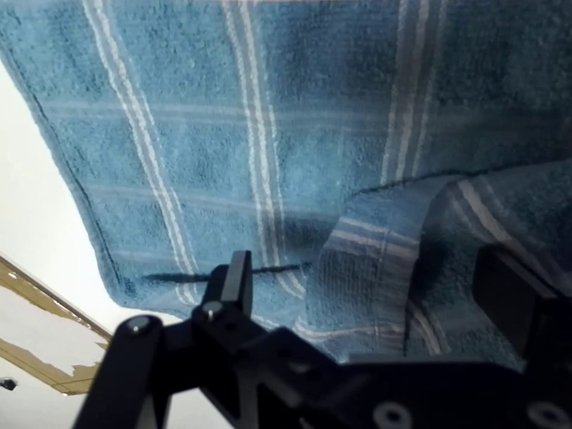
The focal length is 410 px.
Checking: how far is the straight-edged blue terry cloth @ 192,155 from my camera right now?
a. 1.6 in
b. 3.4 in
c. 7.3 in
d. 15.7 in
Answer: c
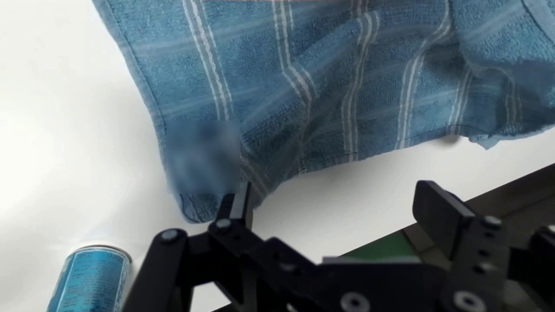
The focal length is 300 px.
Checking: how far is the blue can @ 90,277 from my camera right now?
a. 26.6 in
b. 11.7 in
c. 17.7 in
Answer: b
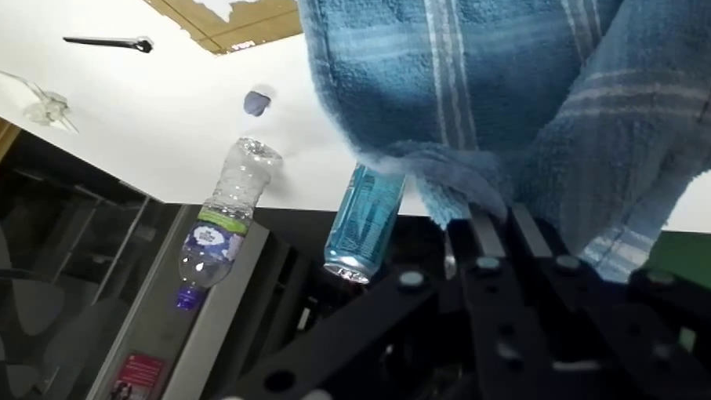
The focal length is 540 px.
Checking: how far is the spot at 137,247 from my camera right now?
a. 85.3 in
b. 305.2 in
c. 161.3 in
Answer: c
